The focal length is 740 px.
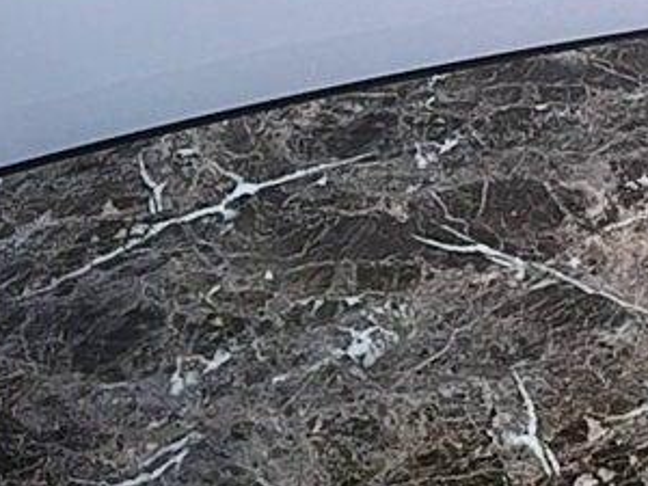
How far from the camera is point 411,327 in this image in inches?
18.36

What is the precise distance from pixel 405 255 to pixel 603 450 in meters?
0.186

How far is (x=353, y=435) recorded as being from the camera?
42.0cm

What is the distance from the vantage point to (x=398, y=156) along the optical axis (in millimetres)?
570

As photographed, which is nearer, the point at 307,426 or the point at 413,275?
the point at 307,426

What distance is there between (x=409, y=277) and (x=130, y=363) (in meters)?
0.191

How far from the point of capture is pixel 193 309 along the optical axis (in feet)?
1.587

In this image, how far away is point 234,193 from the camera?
0.553 m

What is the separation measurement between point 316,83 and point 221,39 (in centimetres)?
10.0

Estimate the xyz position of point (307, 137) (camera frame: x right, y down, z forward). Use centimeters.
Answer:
(-1.3, -8.4, 58.9)

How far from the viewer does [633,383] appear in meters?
0.429

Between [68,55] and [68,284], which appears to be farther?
[68,55]

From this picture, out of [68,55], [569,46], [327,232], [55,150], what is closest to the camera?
[327,232]

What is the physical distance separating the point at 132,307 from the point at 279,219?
4.84 inches

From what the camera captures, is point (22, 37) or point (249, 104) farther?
point (249, 104)

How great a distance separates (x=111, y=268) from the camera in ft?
1.675

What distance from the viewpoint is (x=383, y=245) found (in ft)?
1.682

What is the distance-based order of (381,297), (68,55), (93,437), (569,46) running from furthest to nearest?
1. (569,46)
2. (68,55)
3. (381,297)
4. (93,437)

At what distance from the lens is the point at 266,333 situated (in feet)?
1.540

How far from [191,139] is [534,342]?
31.8 cm

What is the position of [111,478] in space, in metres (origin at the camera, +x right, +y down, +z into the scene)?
(-0.122, 0.138, 0.406)

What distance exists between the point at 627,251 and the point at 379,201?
0.603 feet

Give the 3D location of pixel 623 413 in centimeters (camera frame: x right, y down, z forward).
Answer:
(18.2, 10.1, 41.7)
